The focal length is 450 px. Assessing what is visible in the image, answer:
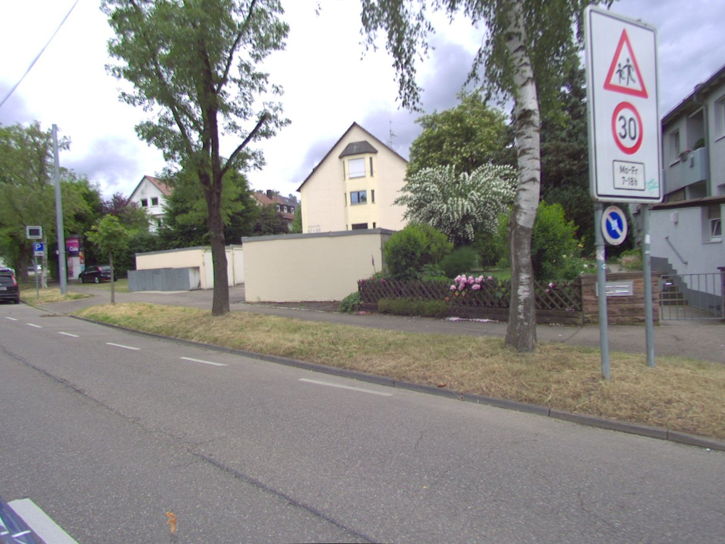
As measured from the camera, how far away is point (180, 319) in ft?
39.1

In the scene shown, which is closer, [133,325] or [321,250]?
[133,325]

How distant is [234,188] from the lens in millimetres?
13130

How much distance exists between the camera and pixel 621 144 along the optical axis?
16.4 feet

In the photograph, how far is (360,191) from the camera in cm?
3854

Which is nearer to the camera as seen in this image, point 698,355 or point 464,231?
point 698,355

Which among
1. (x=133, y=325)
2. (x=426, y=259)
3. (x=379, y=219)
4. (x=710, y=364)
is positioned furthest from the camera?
(x=379, y=219)

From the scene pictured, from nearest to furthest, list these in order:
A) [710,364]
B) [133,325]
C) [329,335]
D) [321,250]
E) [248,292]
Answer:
[710,364] → [329,335] → [133,325] → [321,250] → [248,292]

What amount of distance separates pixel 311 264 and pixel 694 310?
10998 millimetres

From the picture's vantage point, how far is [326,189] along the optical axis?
40.1 metres

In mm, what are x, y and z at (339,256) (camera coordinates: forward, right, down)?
(15856, -826, -531)

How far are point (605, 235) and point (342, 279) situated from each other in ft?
37.4

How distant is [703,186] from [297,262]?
51.9ft

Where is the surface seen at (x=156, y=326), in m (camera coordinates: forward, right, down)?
(11.62, -5.41, 1.38)

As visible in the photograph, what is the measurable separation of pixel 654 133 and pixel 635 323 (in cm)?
478

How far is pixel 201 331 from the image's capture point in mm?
10254

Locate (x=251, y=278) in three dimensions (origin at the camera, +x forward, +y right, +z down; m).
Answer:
(17.32, -4.32, 0.25)

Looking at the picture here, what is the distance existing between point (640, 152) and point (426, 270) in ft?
32.4

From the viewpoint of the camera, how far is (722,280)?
955 centimetres

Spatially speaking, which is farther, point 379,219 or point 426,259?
point 379,219

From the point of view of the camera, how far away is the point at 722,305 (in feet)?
31.1

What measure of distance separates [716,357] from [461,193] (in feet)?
39.8

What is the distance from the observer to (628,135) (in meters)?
5.06
